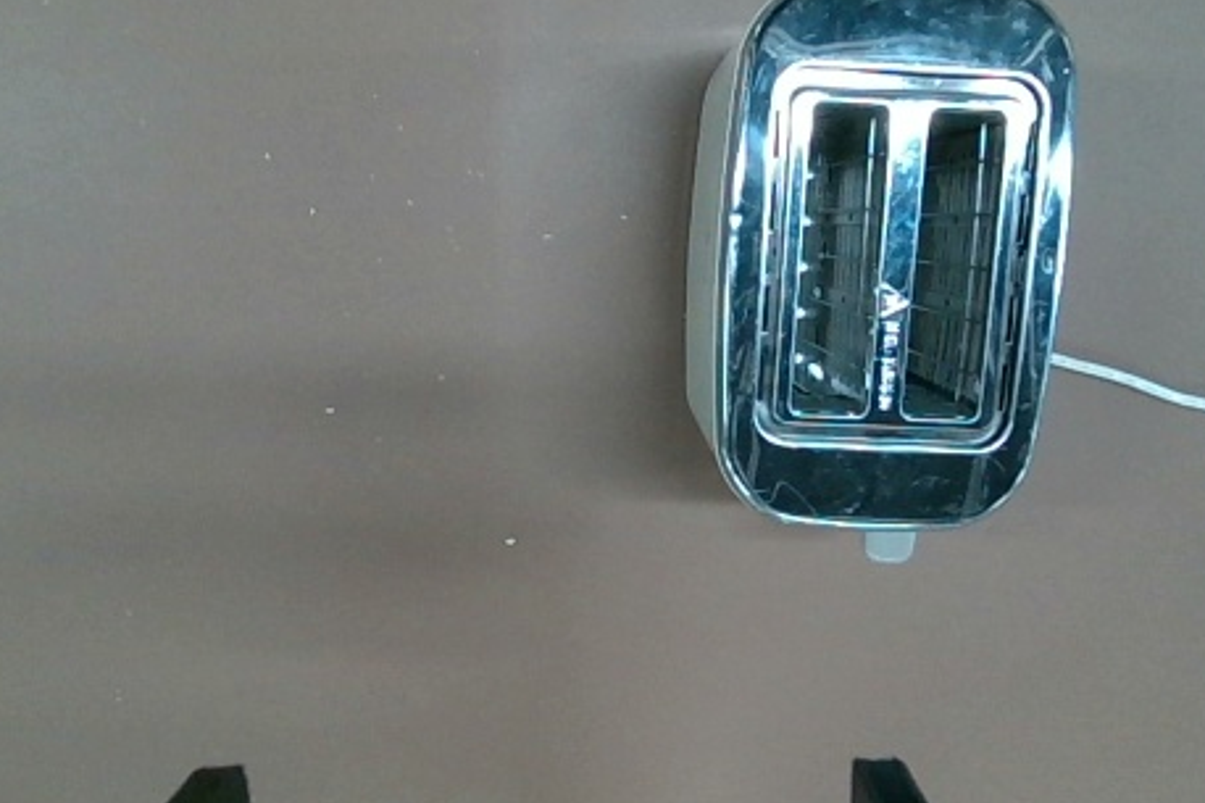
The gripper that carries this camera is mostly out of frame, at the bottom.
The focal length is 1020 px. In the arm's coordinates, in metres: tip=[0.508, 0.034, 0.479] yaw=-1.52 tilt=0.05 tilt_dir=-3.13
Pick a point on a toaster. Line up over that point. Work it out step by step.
Toaster: at (890, 288)
Going straight down, the gripper lands at: (595, 377)
Offset right in the image ≈ 0.135 m
Offset up in the image ≈ 0.062 m
Image right, in the arm's axes = (cos(yaw), sin(yaw)) = (cos(-1.52), sin(-1.52)) = (0.051, -0.999)
Image up, in the arm's axes = (-sin(yaw), cos(yaw)) = (0.999, 0.051)
Move = offset right × image right + offset up × image up = 0.135 × (0.051, -0.999) + 0.062 × (0.999, 0.051) = (0.069, -0.132) m
Target = tip + move = (0.508, 0.034) + (0.069, -0.132) = (0.577, -0.098) m
Length of the move = √(0.069² + (-0.132)²) = 0.149 m
Lined up already (within 0.02 m)? 0.149 ≥ 0.02, so no
